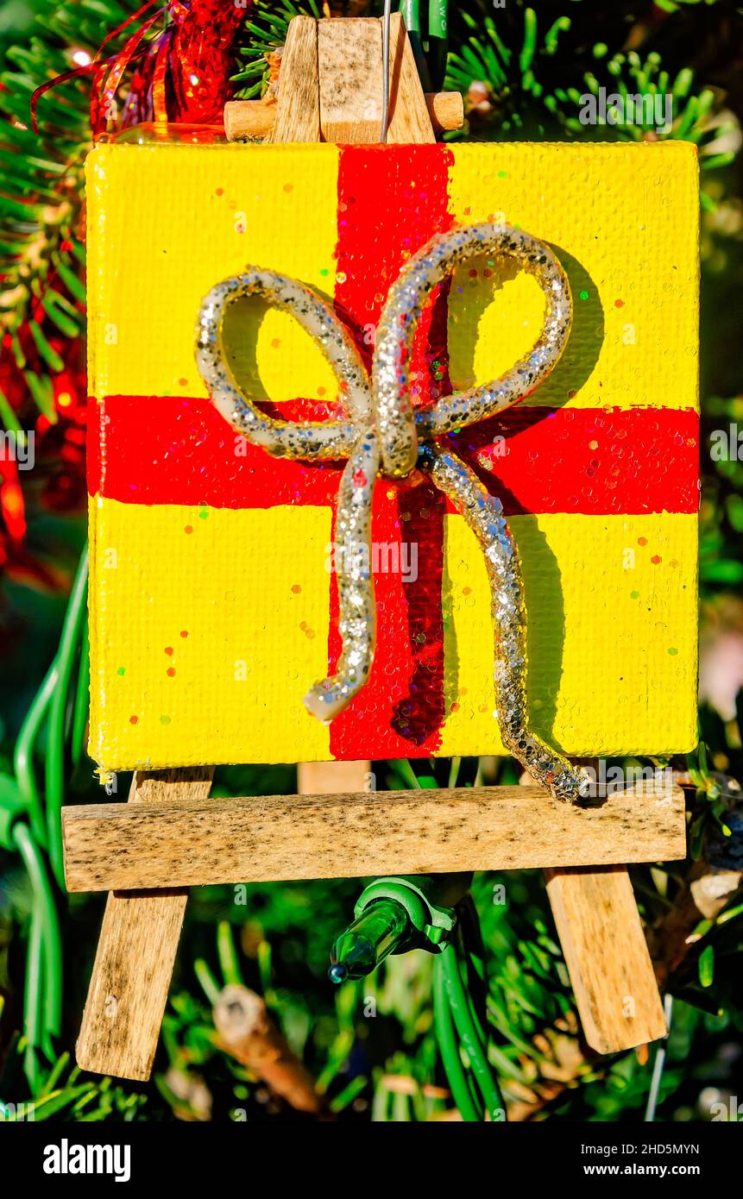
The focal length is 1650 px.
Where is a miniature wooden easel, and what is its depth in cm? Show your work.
Position in the image: (358, 815)
Endpoints: (343, 24), (358, 873)
Apparent span = √((358 − 343)² + (873 − 24)²) = 849 px
True span ≈ 10.1 cm
Distance = focal length × true span / apparent span = 1650 × 10.1 / 849 = 19.6 cm
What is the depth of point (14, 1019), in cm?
24.9
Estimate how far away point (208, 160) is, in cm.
18.3
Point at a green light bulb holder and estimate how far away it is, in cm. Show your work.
Position in the image: (420, 906)
Endpoints: (360, 894), (455, 913)
Apparent span = √((455 − 360)² + (913 − 894)²) = 97 px
True span ≈ 1.2 cm
Distance = focal length × true span / apparent span = 1650 × 1.2 / 97 = 20.4 cm
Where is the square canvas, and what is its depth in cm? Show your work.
Position in the image: (270, 522)
Endpoints: (92, 599), (693, 306)
Apparent span = √((693 − 92)² + (599 − 306)²) = 669 px
True span ≈ 7.6 cm
Distance = focal length × true span / apparent span = 1650 × 7.6 / 669 = 18.7 cm
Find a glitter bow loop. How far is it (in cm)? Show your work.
Position in the image: (402, 449)
Endpoints: (393, 286), (556, 795)
Apparent span = √((556 − 393)² + (795 − 286)²) = 534 px
True span ≈ 5.8 cm
Distance = focal length × true span / apparent span = 1650 × 5.8 / 534 = 17.9 cm
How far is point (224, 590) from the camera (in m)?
0.188
